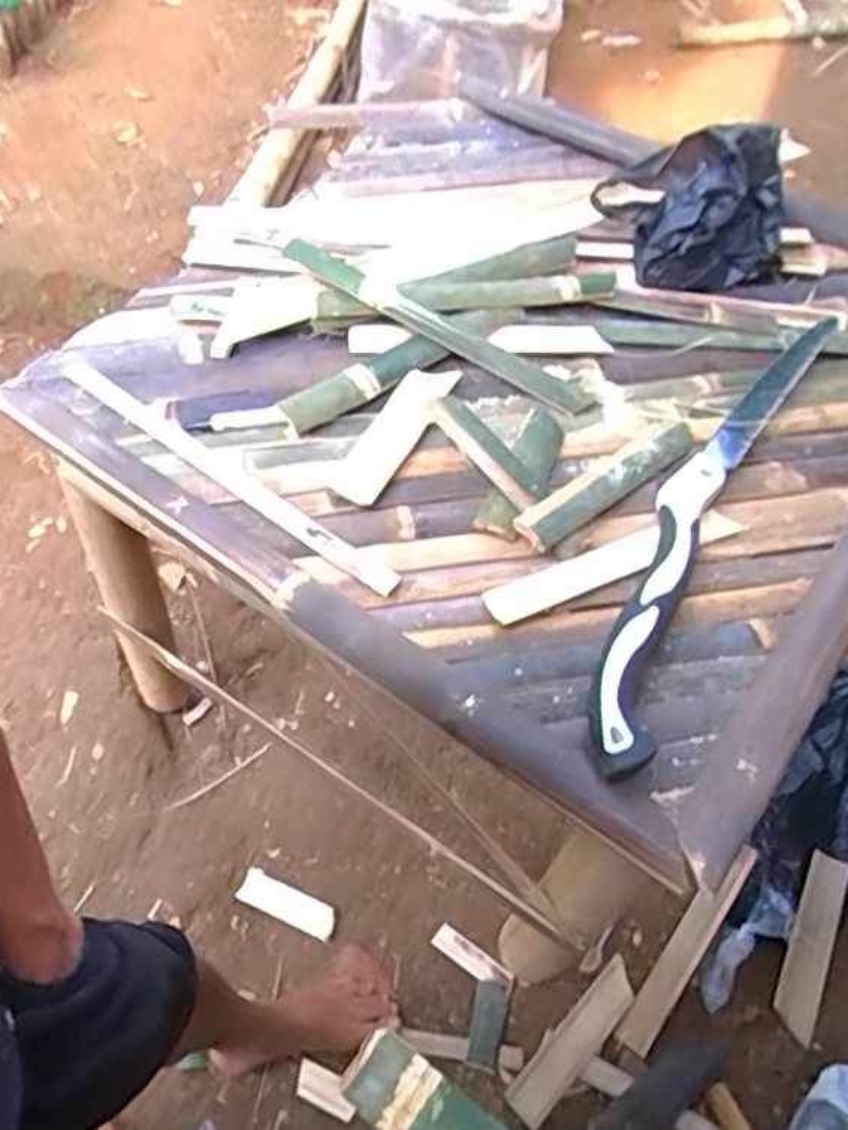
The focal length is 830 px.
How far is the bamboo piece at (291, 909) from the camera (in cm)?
118.4
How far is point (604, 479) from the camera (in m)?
0.769
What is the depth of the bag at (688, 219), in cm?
93.2
